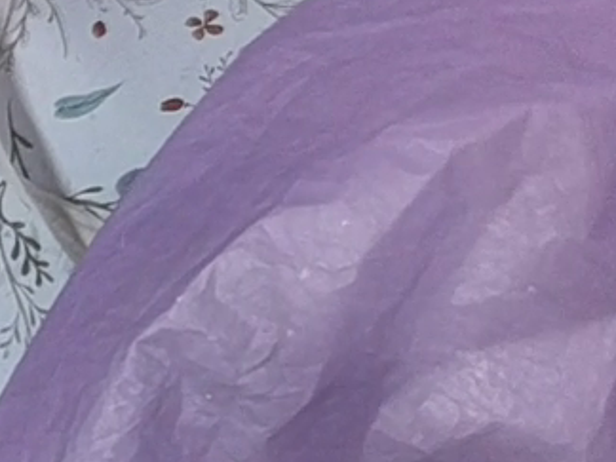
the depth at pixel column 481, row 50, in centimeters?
13.0 cm, roughly.
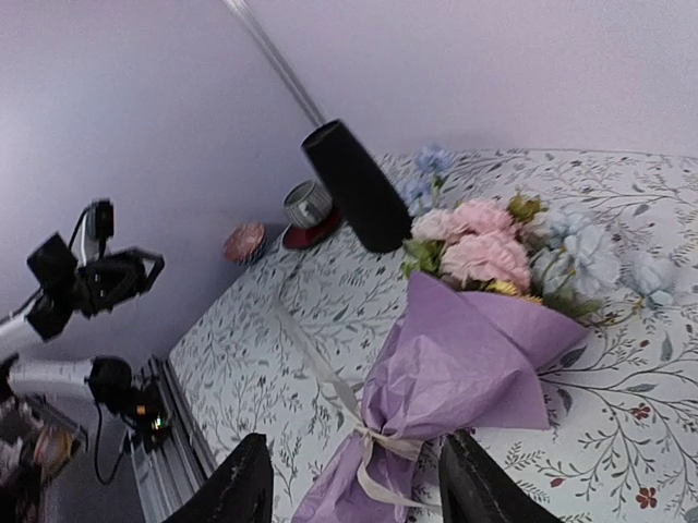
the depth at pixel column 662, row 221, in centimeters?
33.3 cm, roughly.
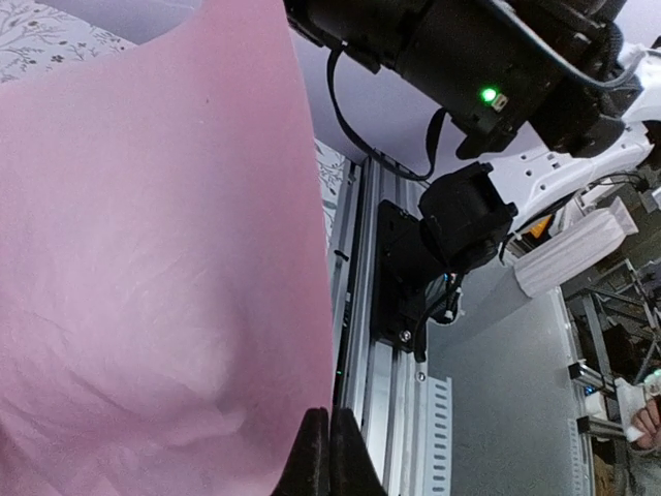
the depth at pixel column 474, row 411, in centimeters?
34.8 cm, roughly.
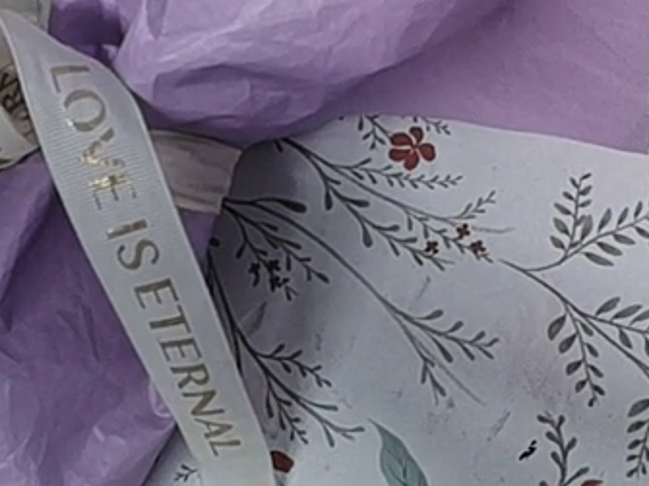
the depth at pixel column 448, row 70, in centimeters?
17.8 cm, roughly.
